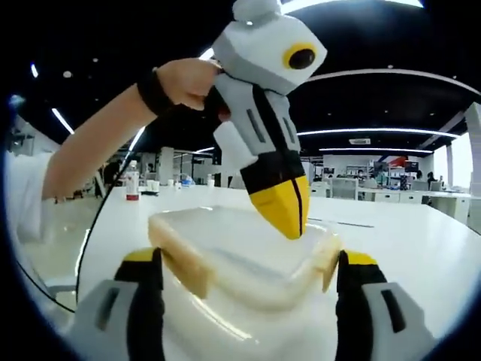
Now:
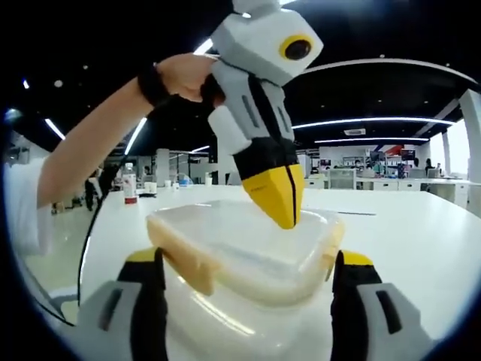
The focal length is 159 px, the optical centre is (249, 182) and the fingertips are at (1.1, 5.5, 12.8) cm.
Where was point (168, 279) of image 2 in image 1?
[166, 279]
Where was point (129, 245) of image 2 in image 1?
[128, 243]
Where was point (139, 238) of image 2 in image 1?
[138, 236]
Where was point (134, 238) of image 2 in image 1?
[134, 236]
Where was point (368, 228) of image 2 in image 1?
[368, 238]
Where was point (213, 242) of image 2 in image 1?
[211, 246]
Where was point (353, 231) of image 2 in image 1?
[350, 243]
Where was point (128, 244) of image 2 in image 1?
[127, 241]
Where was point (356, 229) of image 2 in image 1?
[354, 241]
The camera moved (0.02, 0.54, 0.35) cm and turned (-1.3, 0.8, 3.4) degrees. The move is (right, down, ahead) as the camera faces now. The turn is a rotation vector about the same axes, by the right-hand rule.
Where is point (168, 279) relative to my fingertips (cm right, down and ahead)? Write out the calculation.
Match in image 1: (166, 279)
Lens distortion: too large to triangulate
Estimated depth ≈ 13.9 cm
Right of the camera ≈ -9.2 cm
Down from the camera ≈ 11.0 cm
Offset = (right, down, depth) - fingertips = (-9.2, 11.0, 13.9) - (1.1, 5.5, 12.8) = (-10.3, 5.5, 1.1) cm
If I closed now, would that point be between the fingertips? no
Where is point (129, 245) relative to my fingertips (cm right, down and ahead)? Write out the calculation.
Match in image 1: (128, 243)
Lens distortion: too large to triangulate
Estimated depth ≈ 20.4 cm
Right of the camera ≈ -21.2 cm
Down from the camera ≈ 11.1 cm
Offset = (right, down, depth) - fingertips = (-21.2, 11.1, 20.4) - (1.1, 5.5, 12.8) = (-22.3, 5.6, 7.6) cm
If I closed now, would that point be between the fingertips? no
